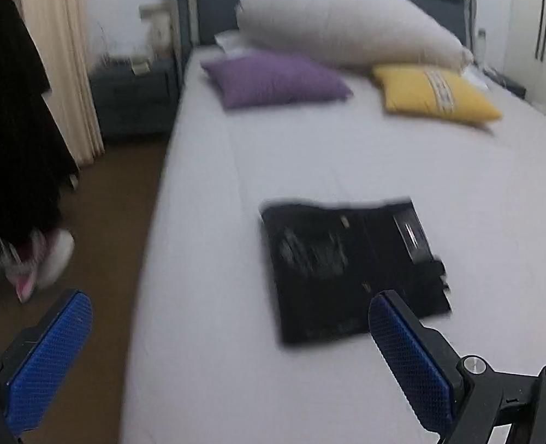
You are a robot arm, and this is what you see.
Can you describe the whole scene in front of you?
I'm looking over a bed with a white cover in a bedroom, with a folded black cloth item lying on it. Purple, yellow and white pillows are at the far end near a dark headboard. To the left there is a brown floor, a dark nightstand, a pale curtain and some dark hanging fabric.

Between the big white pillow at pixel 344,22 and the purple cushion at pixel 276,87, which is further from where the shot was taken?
big white pillow

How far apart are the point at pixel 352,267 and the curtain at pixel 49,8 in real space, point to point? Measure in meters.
1.635

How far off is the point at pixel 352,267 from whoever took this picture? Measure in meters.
0.461

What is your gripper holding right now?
Nothing; it's empty.

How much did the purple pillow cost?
I can't tell from a photo.

